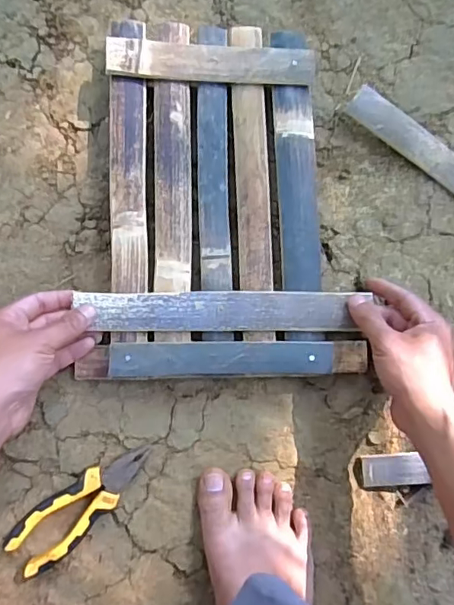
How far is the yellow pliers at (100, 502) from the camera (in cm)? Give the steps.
Opposite edges: (11, 553), (148, 447)
True size parallel to the image plane ≈ 16.1 cm
Size in pixels = √((148 - 11)² + (553 - 447)²) = 173 px
Focal length ≈ 520 px
Depth = focal length · true size / size in pixels = 520 · 16.1 / 173 = 48.4 cm
